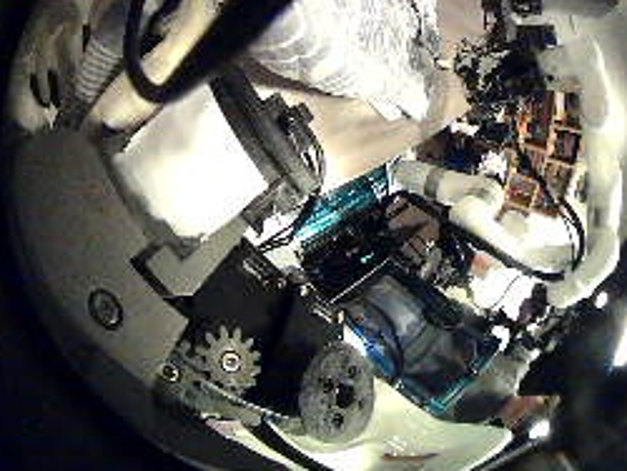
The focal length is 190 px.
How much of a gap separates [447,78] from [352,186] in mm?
441

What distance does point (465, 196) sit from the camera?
0.323m

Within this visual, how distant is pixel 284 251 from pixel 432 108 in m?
0.520

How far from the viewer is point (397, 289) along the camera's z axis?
2.673ft

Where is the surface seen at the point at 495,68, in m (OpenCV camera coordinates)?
(0.270, -0.216, 0.118)

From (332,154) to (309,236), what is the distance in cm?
26.1

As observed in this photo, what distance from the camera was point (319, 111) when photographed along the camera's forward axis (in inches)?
10.24

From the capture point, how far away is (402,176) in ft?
1.650

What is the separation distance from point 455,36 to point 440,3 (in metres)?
0.125

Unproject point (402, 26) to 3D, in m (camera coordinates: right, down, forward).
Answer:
(0.167, -0.394, 0.185)

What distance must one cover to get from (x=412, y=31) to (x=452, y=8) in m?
0.306

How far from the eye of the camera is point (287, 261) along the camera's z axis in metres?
0.390

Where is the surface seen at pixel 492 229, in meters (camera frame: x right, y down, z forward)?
(0.335, 0.023, 0.276)

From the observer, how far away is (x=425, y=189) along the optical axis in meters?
0.449

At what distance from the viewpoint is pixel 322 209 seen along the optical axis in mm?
502

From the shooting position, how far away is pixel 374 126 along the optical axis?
32.0 cm

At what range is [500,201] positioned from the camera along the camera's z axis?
304 mm
